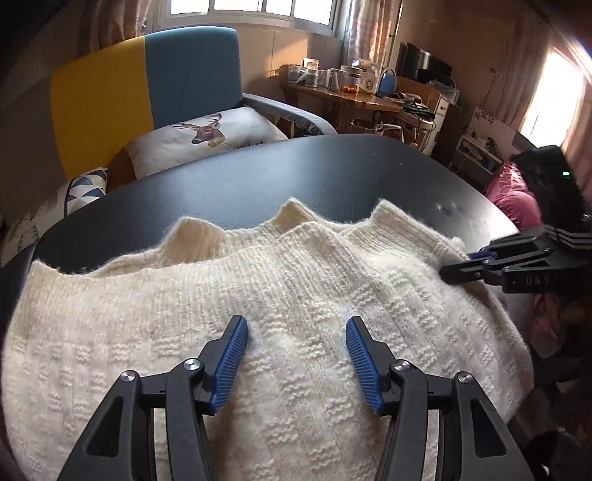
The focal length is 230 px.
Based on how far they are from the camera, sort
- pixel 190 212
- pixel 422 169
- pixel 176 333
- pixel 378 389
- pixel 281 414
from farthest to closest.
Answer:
pixel 422 169
pixel 190 212
pixel 176 333
pixel 281 414
pixel 378 389

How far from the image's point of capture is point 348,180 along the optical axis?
33.9cm

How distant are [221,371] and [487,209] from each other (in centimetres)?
57.4

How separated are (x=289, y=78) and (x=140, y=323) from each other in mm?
1354

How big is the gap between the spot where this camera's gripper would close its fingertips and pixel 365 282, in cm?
6.3

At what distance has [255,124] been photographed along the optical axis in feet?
2.153

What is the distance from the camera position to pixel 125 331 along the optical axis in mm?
110

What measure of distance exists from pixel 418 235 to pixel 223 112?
765 millimetres

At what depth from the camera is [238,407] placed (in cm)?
9.4

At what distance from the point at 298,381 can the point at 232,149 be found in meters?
0.669

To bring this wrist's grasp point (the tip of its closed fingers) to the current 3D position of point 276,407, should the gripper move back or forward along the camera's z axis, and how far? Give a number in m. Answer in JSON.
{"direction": "back", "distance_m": 0.035}

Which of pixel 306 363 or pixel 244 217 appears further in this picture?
pixel 244 217

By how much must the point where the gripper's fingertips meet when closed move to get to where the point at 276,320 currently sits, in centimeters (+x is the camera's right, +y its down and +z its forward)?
(-1.1, 0.2, 0.3)

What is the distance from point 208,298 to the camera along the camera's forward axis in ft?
0.468

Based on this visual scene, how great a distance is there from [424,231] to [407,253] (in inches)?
1.55

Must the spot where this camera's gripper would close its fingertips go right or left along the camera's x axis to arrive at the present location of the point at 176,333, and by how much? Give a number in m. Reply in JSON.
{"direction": "left", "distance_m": 0.071}

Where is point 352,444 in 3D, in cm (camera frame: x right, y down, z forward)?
(2.9, 9.4, 8.5)

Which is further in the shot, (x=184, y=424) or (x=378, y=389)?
(x=378, y=389)

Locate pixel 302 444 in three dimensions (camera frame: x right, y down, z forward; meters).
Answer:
(0.003, 0.089, 0.084)

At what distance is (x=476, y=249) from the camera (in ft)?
0.898

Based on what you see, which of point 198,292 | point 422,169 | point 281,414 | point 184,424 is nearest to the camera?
point 184,424

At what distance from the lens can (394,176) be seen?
14.80 inches

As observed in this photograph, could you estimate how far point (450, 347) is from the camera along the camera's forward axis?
13.4cm

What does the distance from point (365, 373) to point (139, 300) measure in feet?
0.487

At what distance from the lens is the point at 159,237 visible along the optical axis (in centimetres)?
22.3

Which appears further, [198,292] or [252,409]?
[198,292]

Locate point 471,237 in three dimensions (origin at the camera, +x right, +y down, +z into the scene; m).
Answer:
(0.291, -0.037, 0.293)
